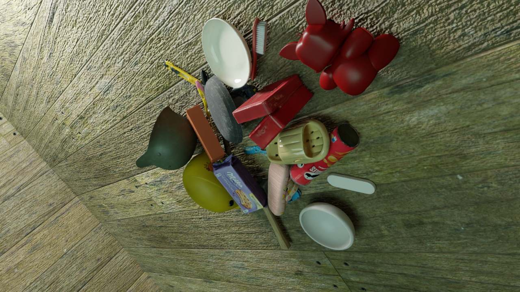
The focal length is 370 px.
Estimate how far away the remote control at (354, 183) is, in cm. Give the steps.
Edge pixels: (327, 178), (376, 188)
True span across the line of sight ≈ 13.6 cm
Apparent span = √((376 − 327)² + (188 − 178)²) = 50 px
Distance = focal length × true span ÷ apparent span = 370 × 13.6 ÷ 50 = 100.6 cm
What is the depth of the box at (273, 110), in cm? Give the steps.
Edge pixels: (250, 139), (310, 91)
True span across the line of sight ≈ 18.7 cm
Apparent span = √((310 − 250)² + (139 − 91)²) = 77 px
Distance = focal length × true span ÷ apparent span = 370 × 18.7 ÷ 77 = 89.9 cm
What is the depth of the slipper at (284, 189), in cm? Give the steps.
Edge pixels: (280, 164), (279, 216)
True span across the line of sight ≈ 15.7 cm
Apparent span = √((280 − 279)² + (216 − 164)²) = 52 px
Distance = focal length × true span ÷ apparent span = 370 × 15.7 ÷ 52 = 111.7 cm
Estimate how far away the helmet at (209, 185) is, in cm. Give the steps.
Edge pixels: (192, 157), (226, 211)
True span across the line of sight ≈ 22.0 cm
Apparent span = √((226 − 192)² + (211 − 157)²) = 64 px
Distance = focal length × true span ÷ apparent span = 370 × 22.0 ÷ 64 = 127.2 cm
